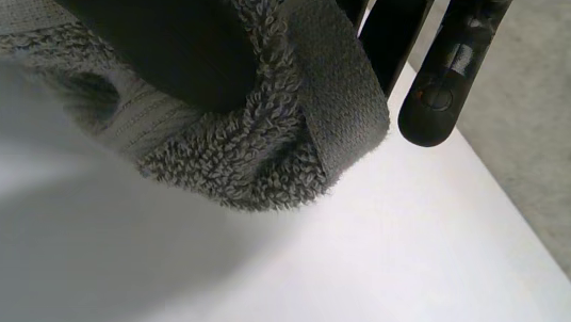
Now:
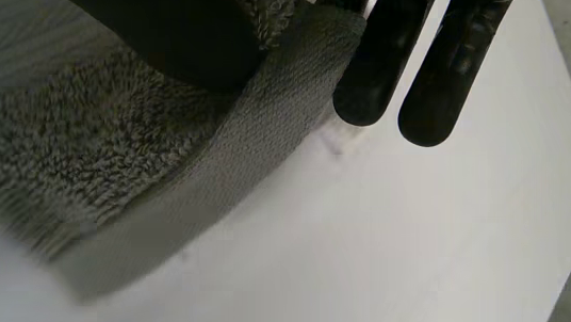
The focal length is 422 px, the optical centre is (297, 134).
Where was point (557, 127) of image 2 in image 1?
[548, 292]
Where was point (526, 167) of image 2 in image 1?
out of view
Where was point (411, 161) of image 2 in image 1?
out of view
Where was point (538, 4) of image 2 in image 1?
[483, 169]
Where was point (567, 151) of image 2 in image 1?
[566, 316]
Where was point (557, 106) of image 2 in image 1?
[538, 268]
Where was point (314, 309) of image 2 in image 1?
out of view
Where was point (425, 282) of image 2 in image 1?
out of view
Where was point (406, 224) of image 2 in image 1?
out of view
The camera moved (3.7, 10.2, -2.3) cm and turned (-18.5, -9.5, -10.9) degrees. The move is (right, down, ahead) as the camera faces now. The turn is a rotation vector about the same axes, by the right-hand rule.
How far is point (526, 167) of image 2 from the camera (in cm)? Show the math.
Same point in image 1: out of view, so can't triangulate
Estimated depth: about 43.2 cm
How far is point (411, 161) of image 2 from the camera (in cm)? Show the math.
Same point in image 1: out of view, so can't triangulate
Estimated depth: about 29.8 cm
